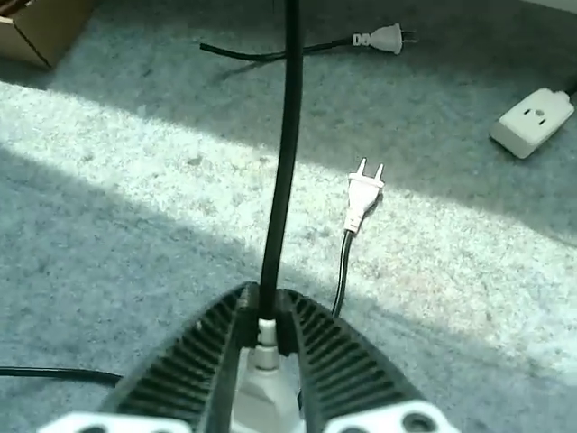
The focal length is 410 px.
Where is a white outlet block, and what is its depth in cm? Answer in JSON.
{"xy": [532, 122], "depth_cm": 27.3}
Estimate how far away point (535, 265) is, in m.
0.254
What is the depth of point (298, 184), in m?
0.293
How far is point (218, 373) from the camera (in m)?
0.090
